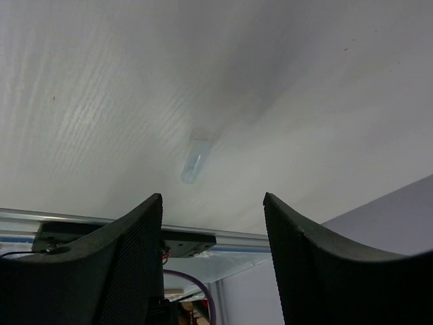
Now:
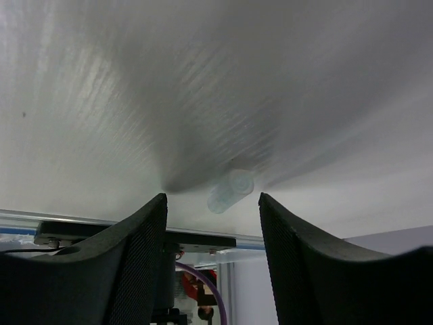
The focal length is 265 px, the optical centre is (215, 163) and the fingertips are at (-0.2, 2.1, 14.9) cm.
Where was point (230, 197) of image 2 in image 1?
[195, 163]
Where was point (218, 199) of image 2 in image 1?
[188, 168]
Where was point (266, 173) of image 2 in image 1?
[222, 142]
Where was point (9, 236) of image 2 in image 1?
[9, 245]
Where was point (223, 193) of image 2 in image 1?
[190, 162]
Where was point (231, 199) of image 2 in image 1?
[196, 166]
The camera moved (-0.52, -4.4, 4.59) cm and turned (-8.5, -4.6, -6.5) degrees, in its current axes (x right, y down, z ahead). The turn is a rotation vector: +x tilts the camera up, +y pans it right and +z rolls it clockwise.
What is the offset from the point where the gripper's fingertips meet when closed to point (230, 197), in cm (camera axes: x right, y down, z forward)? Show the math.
Same point in image 1: (195, 163)
Lens distortion: small
Corrected for the turn = (195, 163) rotated by (8.5, 4.6, 6.5) degrees = (219, 122)
Shift in y = 122 - 197 = -75 px
Pixels from centre = 122 - 163 = -41 px
Depth = (focal length * move down - pixels from centre * move ahead) / shift = (265 * (-4.4) - (-41) * 4.59) / (-75) = (-1166 - (-188.19)) / (-75) = -977.81 / (-75) = 13.0 cm
Right of the camera = (x - centre x) * depth / focal length = (230 - 215) * 13.0 / 265 = 0.7 cm
Down from the camera = (y - centre y) * depth / focal length = (197 - 163) * 13.0 / 265 = 1.7 cm
From the fingertips = (right, down, depth) - fingertips = (0.7, 1.7, 13.0) - (-0.2, 2.1, 14.9) = (0.9, -0.4, -1.9) cm
Is that point where the fingertips would close? maybe
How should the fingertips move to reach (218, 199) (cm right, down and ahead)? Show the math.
Same point in image 1: (188, 168)
Lens distortion: small
Corrected for the turn = (188, 168) rotated by (8.5, 4.6, 6.5) degrees = (211, 127)
Shift in y = 127 - 199 = -72 px
Pixels from centre = 127 - 163 = -36 px
Depth = (focal length * move down - pixels from centre * move ahead) / shift = (265 * (-4.4) - (-36) * 4.59) / (-72) = (-1166 - (-165.24)) / (-72) = -1000.76 / (-72) = 13.9 cm
Right of the camera = (x - centre x) * depth / focal length = (218 - 215) * 13.9 / 265 = 0.2 cm
Down from the camera = (y - centre y) * depth / focal length = (199 - 163) * 13.9 / 265 = 1.9 cm
From the fingertips = (right, down, depth) - fingertips = (0.2, 1.9, 13.9) - (-0.2, 2.1, 14.9) = (0.4, -0.2, -1.0) cm
Is that point where the fingertips would close? yes
